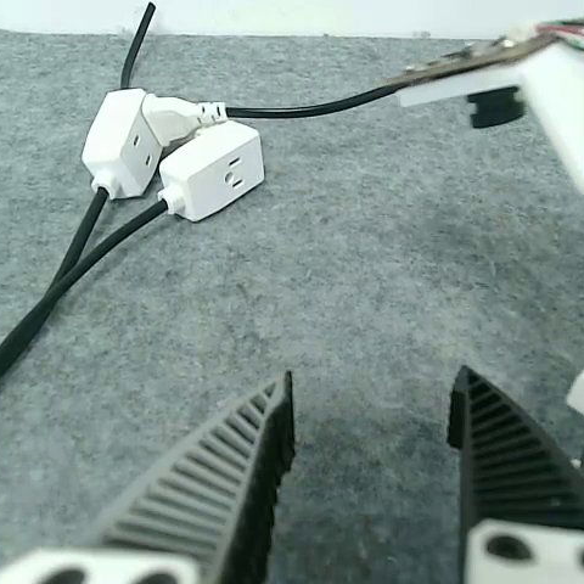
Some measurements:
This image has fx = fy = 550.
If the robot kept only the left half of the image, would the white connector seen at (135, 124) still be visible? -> yes
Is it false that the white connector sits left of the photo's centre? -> no
